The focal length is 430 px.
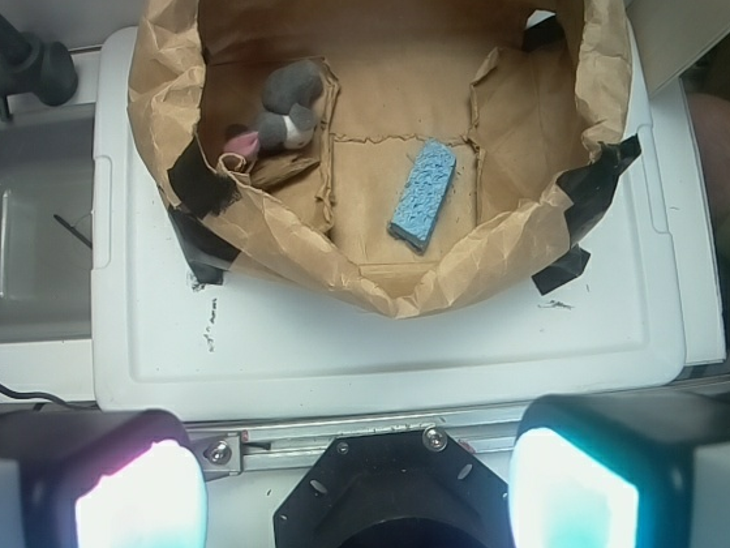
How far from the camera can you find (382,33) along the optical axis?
30.7 centimetres

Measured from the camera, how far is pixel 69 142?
1.045ft

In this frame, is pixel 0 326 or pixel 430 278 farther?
pixel 0 326

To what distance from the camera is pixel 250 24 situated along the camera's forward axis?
28.4cm

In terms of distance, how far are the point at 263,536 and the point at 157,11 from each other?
30.7 centimetres

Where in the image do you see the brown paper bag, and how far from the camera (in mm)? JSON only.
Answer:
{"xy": [376, 287], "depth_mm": 168}

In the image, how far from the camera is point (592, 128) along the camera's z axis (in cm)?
19.6

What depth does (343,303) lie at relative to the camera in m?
0.288

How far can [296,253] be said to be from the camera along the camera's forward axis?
0.172 metres

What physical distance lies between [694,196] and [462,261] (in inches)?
9.89

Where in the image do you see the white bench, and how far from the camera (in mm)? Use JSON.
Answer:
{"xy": [336, 343], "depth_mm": 285}

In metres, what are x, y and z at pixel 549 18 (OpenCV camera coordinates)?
(0.126, -0.174, 0.290)

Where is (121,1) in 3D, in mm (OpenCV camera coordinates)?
(-174, -196, 288)

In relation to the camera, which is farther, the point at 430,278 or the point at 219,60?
the point at 219,60

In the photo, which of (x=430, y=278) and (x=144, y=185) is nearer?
(x=430, y=278)

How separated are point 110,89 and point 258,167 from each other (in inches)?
5.53

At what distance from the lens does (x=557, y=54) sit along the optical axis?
29.3 centimetres

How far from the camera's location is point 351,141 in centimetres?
30.3

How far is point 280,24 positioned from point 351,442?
0.285m
